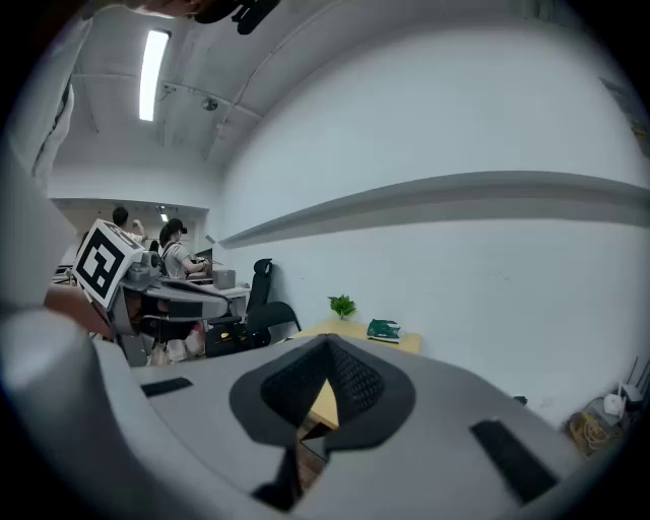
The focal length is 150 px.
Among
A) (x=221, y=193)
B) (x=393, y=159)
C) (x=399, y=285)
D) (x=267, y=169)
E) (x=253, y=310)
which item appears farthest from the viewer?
(x=221, y=193)

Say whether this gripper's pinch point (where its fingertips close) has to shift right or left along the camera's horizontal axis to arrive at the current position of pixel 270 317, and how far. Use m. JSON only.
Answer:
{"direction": "left", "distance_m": 0.450}

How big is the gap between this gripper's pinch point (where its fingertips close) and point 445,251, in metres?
0.788

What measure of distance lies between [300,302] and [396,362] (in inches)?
50.83

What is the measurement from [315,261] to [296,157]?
2.784 ft

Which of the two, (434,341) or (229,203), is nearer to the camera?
(434,341)

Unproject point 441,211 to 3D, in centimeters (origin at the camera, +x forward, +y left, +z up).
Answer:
(64.3, -55.9, 23.8)

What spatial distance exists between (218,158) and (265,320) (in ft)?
11.059

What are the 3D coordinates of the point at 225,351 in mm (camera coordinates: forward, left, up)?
(987, 810, -733)

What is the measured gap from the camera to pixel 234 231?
6.309 feet

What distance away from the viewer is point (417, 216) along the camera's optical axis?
2.356ft

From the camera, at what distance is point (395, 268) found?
79.9 centimetres

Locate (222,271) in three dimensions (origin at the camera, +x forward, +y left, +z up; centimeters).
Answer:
(183.6, 141.0, -15.9)

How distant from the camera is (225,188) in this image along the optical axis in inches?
93.78

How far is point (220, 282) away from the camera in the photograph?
5.916 feet

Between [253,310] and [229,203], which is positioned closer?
[253,310]

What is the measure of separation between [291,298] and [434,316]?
1.113 metres

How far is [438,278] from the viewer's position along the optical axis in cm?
66.0

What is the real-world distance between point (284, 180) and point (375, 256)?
94.9 centimetres

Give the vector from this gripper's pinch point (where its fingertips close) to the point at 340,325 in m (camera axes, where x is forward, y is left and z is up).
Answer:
(0.816, -0.088, -0.360)

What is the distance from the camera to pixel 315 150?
956 millimetres

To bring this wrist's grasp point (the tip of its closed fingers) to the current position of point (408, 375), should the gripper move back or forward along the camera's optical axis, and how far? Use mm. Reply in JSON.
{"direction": "back", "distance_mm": 49}

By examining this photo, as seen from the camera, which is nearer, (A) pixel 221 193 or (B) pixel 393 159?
(B) pixel 393 159

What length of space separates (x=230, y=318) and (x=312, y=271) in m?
0.709

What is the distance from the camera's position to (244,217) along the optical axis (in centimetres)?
168.9

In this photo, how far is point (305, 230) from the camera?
1.246 metres

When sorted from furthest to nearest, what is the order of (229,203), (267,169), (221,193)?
(221,193) → (229,203) → (267,169)
